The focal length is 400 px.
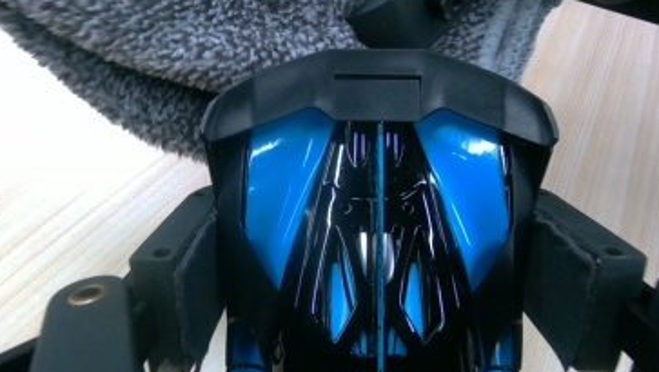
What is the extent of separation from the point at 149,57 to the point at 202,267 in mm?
51

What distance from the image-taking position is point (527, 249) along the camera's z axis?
78mm

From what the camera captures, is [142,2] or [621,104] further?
[621,104]

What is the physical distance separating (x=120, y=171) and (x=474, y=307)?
0.217 m

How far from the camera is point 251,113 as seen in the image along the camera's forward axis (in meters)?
0.077

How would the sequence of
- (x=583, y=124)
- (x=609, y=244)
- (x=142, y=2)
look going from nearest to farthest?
(x=609, y=244)
(x=142, y=2)
(x=583, y=124)

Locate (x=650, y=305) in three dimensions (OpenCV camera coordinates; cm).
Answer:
(4.6, 1.7, 5.6)

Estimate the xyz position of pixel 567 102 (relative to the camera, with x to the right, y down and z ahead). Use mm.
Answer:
(173, -61, 284)

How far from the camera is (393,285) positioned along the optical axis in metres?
0.075

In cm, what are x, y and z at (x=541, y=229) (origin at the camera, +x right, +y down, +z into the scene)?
(4.0, 0.8, 7.5)

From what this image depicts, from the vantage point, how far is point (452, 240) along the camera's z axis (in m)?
0.075

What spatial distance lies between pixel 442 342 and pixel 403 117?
43 mm

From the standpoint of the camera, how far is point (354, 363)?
0.245 ft

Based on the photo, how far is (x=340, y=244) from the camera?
7.5cm

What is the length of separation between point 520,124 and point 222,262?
65 millimetres

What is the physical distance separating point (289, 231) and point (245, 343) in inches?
0.93

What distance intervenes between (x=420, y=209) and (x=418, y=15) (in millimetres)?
50

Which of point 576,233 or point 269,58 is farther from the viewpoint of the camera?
point 269,58

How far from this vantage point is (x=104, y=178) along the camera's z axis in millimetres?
226

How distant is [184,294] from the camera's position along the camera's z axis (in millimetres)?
64

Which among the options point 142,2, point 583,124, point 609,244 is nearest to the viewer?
point 609,244

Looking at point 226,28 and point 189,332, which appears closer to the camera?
point 189,332

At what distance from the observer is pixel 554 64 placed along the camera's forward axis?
31.1 centimetres
